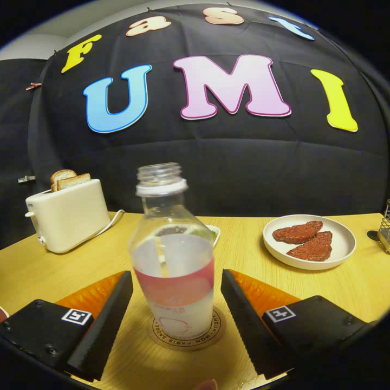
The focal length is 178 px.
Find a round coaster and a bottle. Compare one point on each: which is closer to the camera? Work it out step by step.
Round coaster: pixel (216, 329), depth ≈ 13.5 cm
Bottle: pixel (174, 260), depth ≈ 9.8 cm
Compare the depths: 9.8 < 13.5
Closer: bottle
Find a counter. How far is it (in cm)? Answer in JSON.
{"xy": [44, 271], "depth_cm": 27.0}
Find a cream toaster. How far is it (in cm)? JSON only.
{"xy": [69, 214], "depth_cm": 37.0}
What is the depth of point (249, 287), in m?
0.108
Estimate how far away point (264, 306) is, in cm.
8.0
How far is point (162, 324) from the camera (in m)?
0.123
